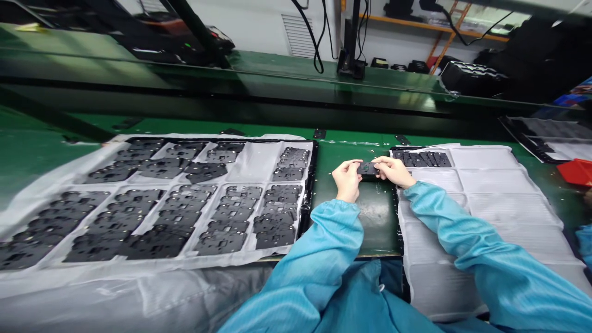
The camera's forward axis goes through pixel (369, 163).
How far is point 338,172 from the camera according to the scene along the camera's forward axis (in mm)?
341

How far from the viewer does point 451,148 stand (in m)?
0.46

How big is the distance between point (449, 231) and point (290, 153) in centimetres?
47.9

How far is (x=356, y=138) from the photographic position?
54.6cm

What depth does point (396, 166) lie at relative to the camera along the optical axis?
35.0 cm

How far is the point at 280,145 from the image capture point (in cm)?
44.7

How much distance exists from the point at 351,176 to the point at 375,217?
158mm

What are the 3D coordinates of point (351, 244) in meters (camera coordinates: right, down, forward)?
(-0.034, 0.205, 0.278)

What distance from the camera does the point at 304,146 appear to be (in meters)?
0.46

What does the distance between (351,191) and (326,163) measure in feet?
0.56

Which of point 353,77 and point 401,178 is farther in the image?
point 353,77

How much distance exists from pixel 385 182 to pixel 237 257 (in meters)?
0.37

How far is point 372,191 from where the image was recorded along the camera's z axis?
1.332 ft

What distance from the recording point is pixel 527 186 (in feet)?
1.29

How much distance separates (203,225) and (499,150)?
31.40 inches

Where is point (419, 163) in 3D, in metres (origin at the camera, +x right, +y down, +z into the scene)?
(0.155, -0.004, 0.445)

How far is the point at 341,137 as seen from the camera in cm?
54.0

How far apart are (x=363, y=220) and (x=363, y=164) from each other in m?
0.18

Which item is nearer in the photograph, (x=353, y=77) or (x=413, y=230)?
(x=413, y=230)

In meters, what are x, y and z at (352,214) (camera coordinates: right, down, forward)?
(-0.032, 0.130, 0.284)
